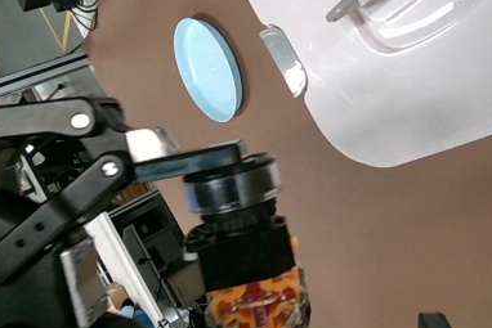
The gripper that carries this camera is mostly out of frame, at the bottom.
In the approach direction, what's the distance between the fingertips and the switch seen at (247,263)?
around 2.0 centimeters

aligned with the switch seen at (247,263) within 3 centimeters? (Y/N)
Y

